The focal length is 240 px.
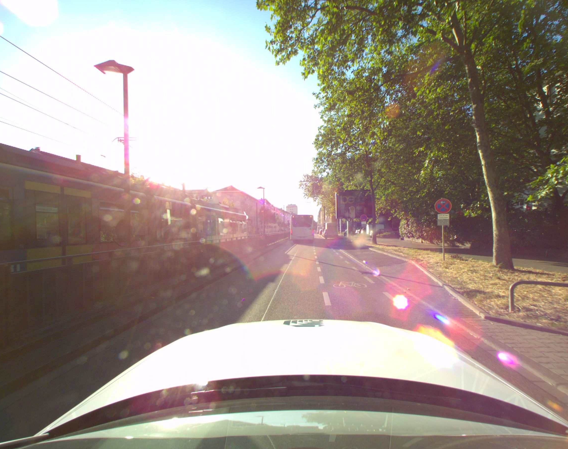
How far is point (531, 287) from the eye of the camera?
5.01 m

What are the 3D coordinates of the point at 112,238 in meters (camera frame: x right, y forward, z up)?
(-5.22, 7.84, -0.44)

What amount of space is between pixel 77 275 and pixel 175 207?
7.95m

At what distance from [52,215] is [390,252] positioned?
1340 cm

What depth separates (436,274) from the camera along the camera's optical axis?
701 cm

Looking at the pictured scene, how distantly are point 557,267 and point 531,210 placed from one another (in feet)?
13.5

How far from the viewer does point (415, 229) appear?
74.1 ft

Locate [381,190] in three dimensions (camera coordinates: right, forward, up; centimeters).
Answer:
(1071, 2587, 371)

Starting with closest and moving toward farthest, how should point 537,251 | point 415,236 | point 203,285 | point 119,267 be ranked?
point 119,267 → point 203,285 → point 537,251 → point 415,236

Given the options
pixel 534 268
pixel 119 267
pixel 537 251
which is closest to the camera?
pixel 119 267

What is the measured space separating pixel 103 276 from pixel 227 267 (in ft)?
16.4

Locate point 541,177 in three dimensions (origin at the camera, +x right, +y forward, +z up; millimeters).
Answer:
(6367, 5576, 1138)

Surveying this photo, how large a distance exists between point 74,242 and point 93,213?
0.87m

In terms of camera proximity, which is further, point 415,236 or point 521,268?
point 415,236

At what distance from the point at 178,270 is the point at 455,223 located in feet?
58.8

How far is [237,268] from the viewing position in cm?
937

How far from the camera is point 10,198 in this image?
5.35 m

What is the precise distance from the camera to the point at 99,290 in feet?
13.6

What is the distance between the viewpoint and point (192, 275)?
6.92 m

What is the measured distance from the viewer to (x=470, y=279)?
19.8ft

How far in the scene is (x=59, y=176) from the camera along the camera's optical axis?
20.9 feet

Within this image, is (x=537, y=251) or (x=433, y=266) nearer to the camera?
(x=433, y=266)

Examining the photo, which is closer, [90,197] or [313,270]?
[90,197]
